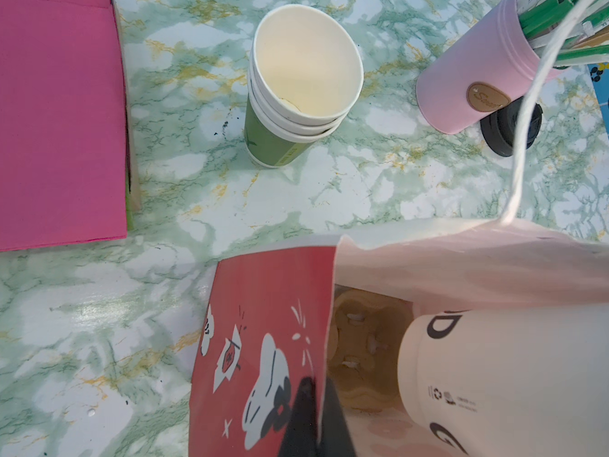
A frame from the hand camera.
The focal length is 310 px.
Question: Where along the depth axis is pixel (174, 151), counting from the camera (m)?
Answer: ~0.326 meters

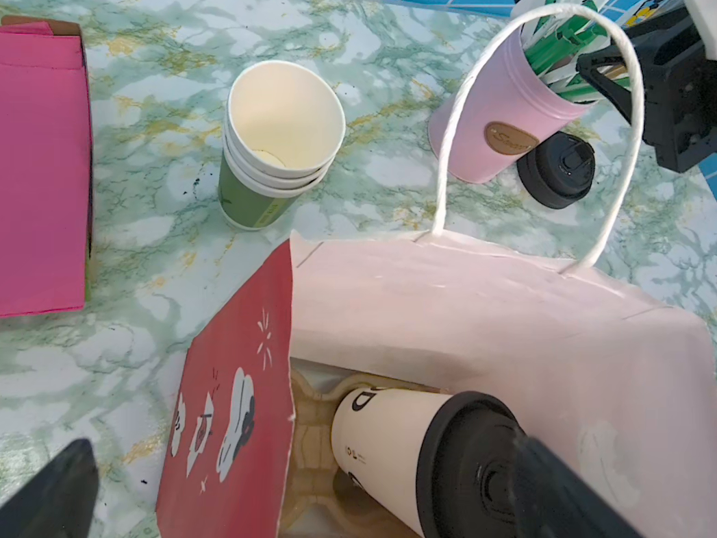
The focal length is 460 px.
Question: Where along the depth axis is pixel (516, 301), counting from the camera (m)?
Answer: ~0.259 meters

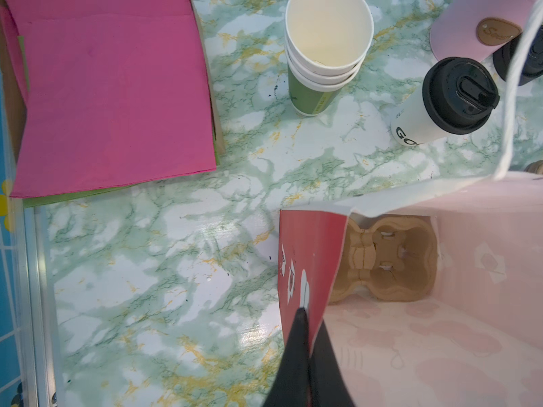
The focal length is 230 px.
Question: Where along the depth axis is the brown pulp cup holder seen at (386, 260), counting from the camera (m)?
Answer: ~0.306 meters

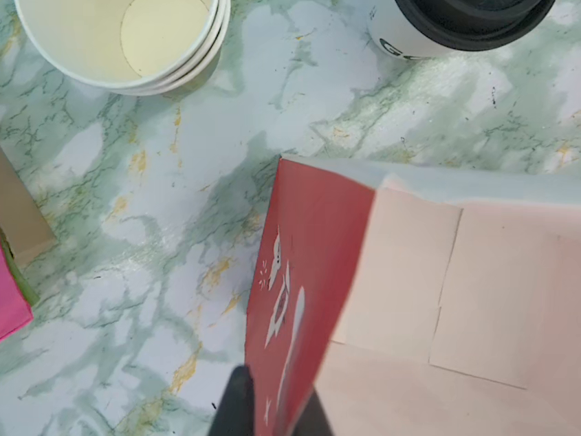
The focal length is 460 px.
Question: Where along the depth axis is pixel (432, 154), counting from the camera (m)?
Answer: ~0.345 meters

